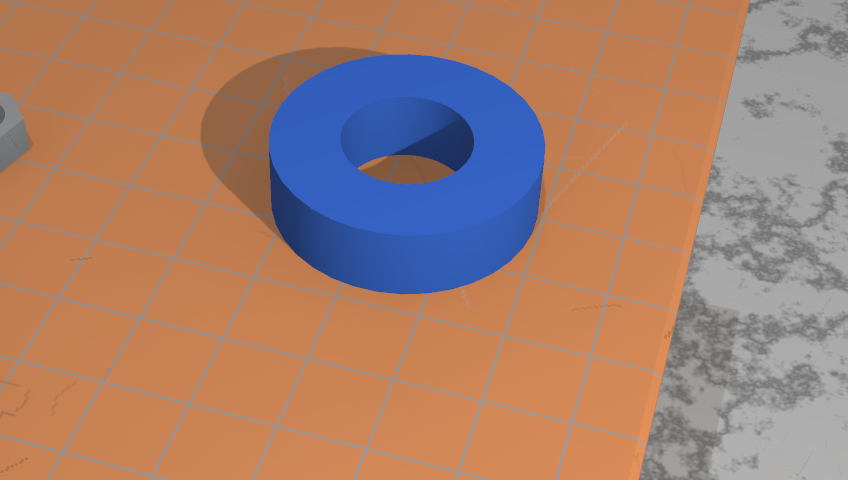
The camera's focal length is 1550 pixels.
camera depth of the spot at (x=743, y=381): 143.6 centimetres
the spot at (x=441, y=96) observed depth: 38.3 centimetres
the spot at (x=712, y=172) distance from the spot at (x=782, y=388): 29.8 centimetres
the spot at (x=422, y=241) distance to camera: 34.9 centimetres
depth of the spot at (x=445, y=165): 39.4 centimetres
